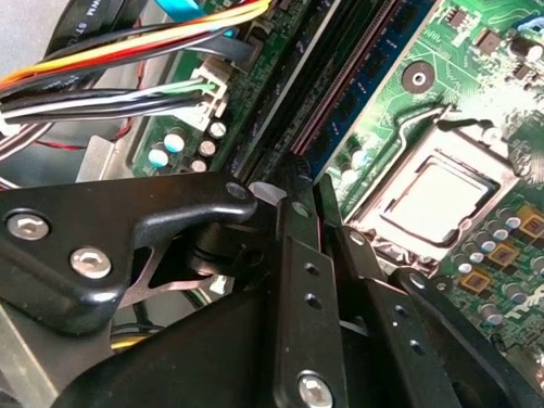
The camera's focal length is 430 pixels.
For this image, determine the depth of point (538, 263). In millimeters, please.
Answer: 201 millimeters
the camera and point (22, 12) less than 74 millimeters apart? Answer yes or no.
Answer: no
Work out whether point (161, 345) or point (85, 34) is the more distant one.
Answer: point (85, 34)
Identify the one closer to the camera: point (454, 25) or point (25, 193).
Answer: point (25, 193)
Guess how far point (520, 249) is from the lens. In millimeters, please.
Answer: 198 millimeters
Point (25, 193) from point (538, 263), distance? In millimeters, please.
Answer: 212 millimeters
